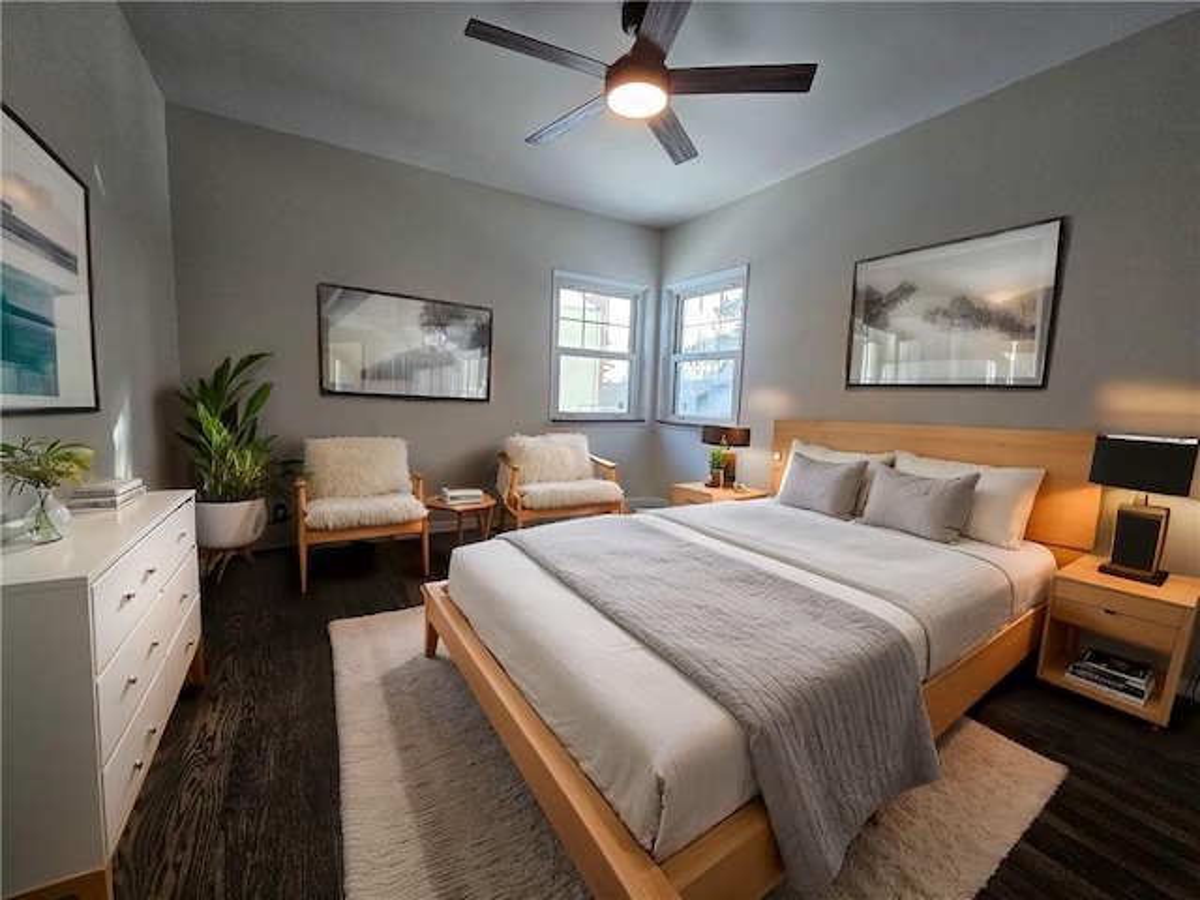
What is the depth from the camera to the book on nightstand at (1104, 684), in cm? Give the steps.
Edges: (1065, 673), (1152, 692)
Actual size parallel to the image plane ≈ 36.4 cm
Size in pixels = √((1152 − 1065)² + (692 − 673)²) = 89 px
Focal length ≈ 500 px
Depth = focal length × actual size / size in pixels = 500 × 36.4 / 89 = 204.5 cm
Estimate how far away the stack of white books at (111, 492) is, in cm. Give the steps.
Edges: (67, 498), (145, 491)
Actual size parallel to the image plane ≈ 25.2 cm
Size in pixels = √((145 − 67)² + (498 − 491)²) = 78 px
Depth = focal length × actual size / size in pixels = 500 × 25.2 / 78 = 161.5 cm
